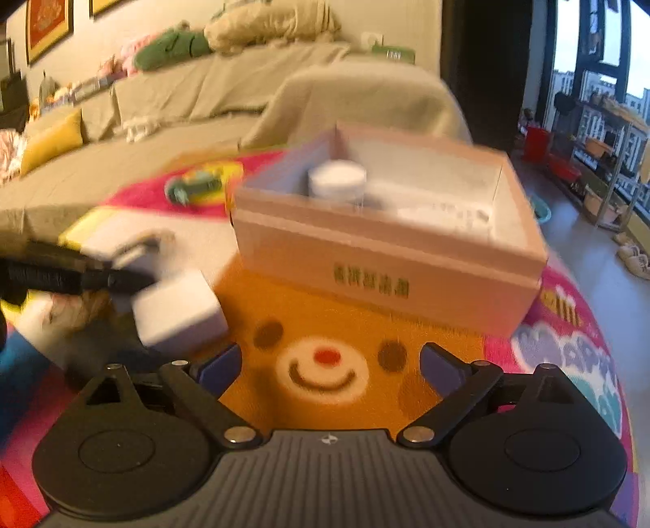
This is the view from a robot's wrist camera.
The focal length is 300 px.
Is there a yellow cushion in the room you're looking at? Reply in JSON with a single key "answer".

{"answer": "yes"}

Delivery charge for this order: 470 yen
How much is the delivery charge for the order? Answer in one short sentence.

The delivery charge is 470 yen.

what depth is the covered sofa located at (203, 94) at
I need it in cm. Leave out the unit.

94.1

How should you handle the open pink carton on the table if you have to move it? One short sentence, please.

Keep it level and grip it gently so the sides don't crush and nothing inside spills out.

Give me the range from the camera to the round white jar located at (337, 183). I need it in cm. Leave out the unit.

25.3

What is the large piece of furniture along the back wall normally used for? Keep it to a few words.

Sitting and relaxing

From where this photo was taken, how far away is the box located at (386, 276)? I need it in cm. Leave out the unit.

17.7

